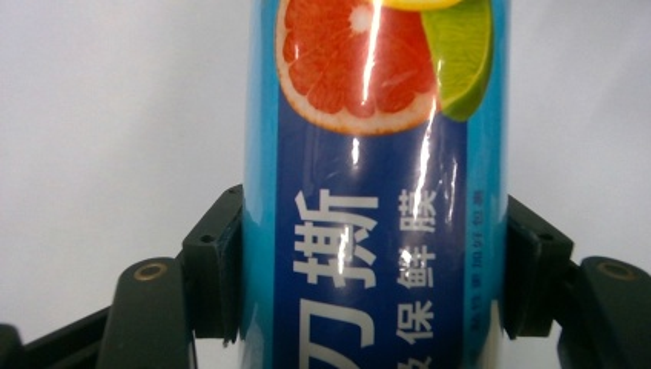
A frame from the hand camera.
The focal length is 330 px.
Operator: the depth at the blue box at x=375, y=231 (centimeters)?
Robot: It's about 6 cm away.
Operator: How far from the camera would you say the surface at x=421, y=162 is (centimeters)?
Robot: Approximately 6 cm.
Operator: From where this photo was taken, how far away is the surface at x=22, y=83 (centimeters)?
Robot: It's about 19 cm away.
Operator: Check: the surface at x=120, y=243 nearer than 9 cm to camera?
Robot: Nope.
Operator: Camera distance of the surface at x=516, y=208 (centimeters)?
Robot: Somewhere near 8 cm.
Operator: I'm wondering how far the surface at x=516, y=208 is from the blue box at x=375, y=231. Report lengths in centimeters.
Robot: ~4 cm
